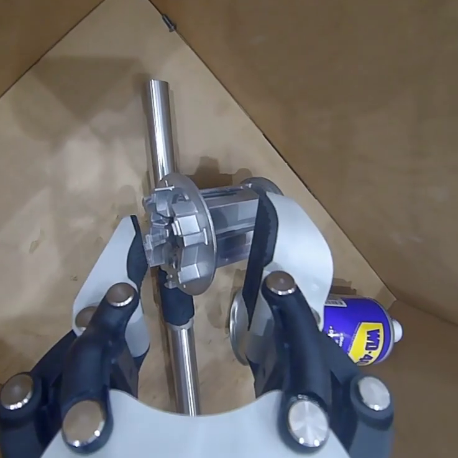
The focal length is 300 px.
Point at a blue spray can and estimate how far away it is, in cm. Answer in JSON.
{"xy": [358, 327], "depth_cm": 17.5}
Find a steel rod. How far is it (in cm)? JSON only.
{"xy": [161, 123], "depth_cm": 15.9}
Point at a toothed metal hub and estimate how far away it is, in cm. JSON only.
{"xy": [184, 242], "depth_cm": 11.4}
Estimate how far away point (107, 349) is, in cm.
7.4
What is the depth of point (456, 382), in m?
0.17
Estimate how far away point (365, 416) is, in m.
0.06
